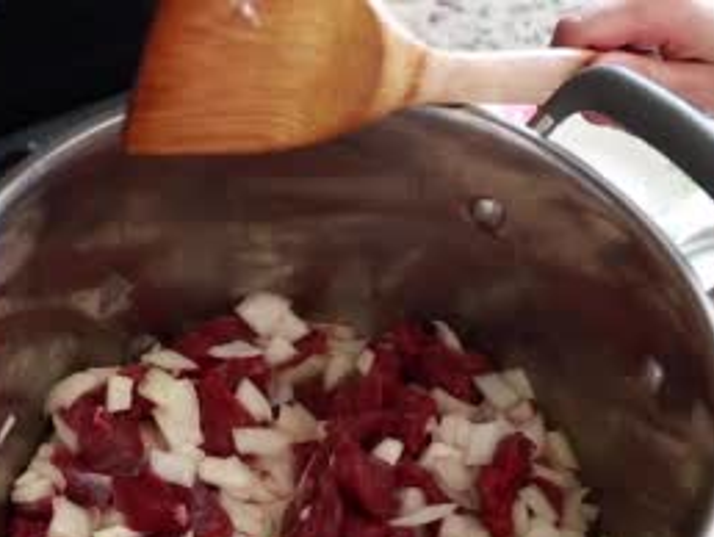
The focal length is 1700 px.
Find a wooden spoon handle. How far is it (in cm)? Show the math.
Pixel: (496, 76)
Opposite edges: (410, 89), (588, 65)
Span in pixels = √((588 - 410)² + (89 - 65)²) = 180 px
True span ≈ 6.1 cm
Distance = focal length × true span / span in pixels = 1700 × 6.1 / 180 = 57.6 cm
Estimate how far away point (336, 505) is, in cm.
64.1
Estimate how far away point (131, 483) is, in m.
0.649
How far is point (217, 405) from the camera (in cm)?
67.4
